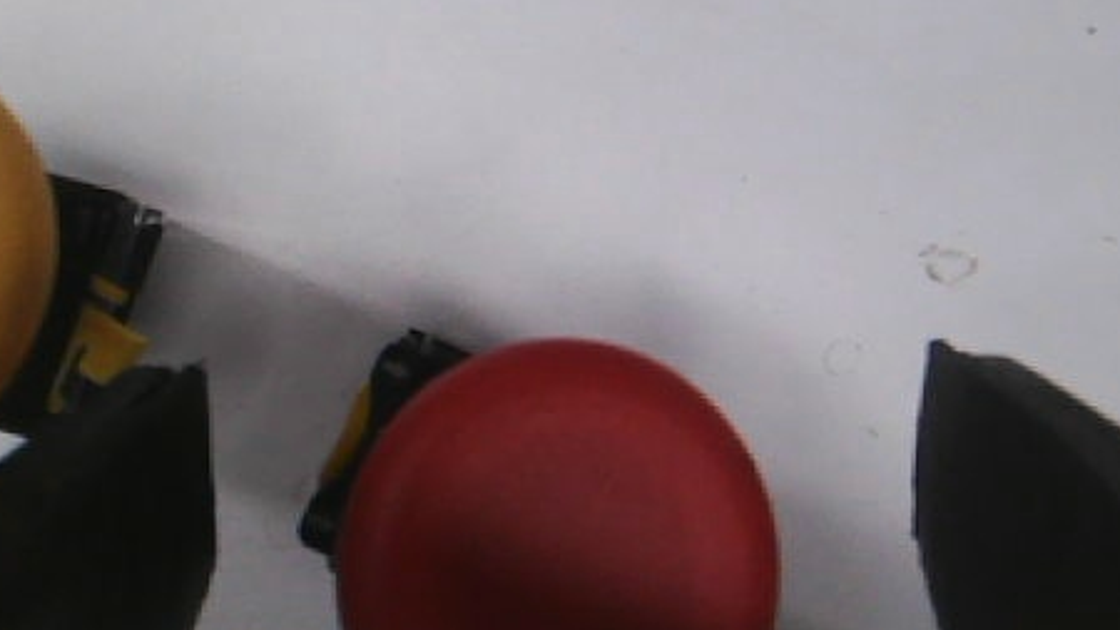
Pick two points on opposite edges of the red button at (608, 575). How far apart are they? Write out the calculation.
Actual span ≈ 3.9 cm
Edge pixels: (332, 563), (780, 584)
Apparent span = √((780 − 332)² + (584 − 563)²) = 448 px
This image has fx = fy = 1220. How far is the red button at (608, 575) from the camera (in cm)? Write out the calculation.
Depth = focal length × actual span / apparent span = 1220 × 3.9 / 448 = 10.6 cm
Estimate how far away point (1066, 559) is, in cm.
9.1
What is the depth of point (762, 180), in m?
0.192
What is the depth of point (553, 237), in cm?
18.5
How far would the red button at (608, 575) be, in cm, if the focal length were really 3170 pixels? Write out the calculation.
Depth = focal length × actual span / apparent span = 3170 × 3.9 / 448 = 27.6 cm
